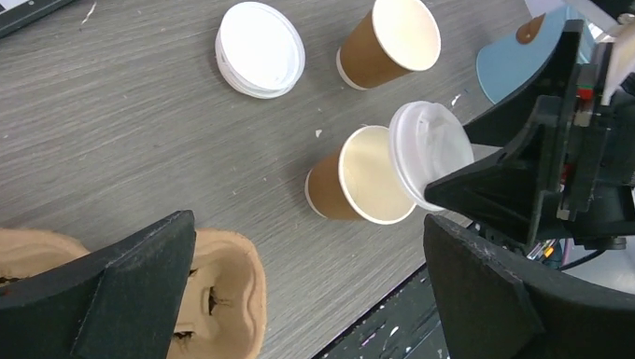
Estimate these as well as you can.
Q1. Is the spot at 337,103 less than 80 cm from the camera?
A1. Yes

